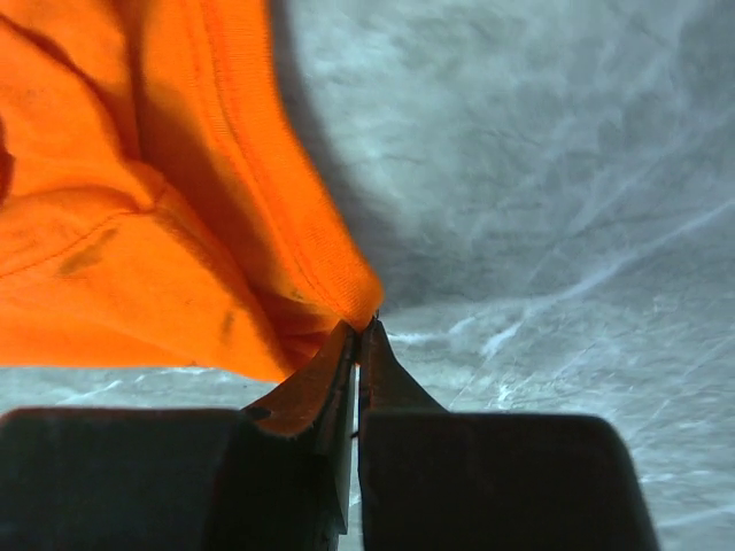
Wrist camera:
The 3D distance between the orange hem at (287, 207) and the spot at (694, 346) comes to 14.7 centimetres.
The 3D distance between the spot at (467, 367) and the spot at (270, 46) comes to 13.1 centimetres.
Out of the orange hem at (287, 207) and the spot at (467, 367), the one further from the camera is the spot at (467, 367).
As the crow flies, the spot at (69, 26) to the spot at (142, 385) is 15.7 centimetres.
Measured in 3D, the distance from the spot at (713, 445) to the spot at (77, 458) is 24.5 centimetres.
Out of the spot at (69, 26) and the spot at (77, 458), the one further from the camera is the spot at (69, 26).
